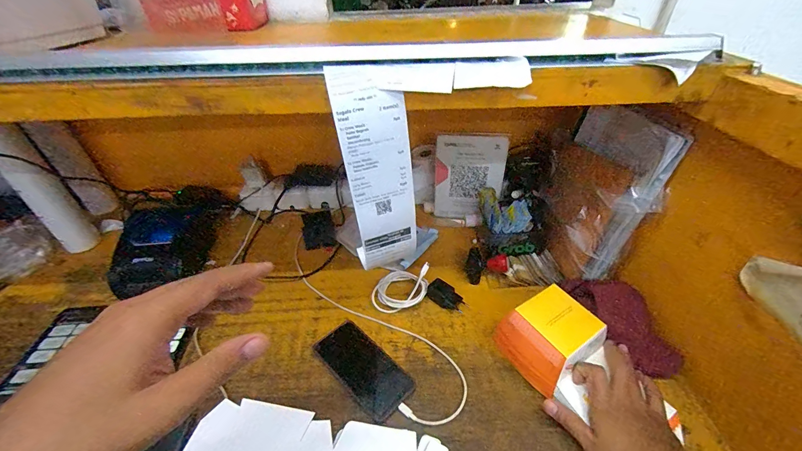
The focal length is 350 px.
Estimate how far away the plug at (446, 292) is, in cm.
61.5
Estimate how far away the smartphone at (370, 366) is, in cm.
53.4
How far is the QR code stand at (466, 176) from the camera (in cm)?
74.9
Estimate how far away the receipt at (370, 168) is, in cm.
44.4
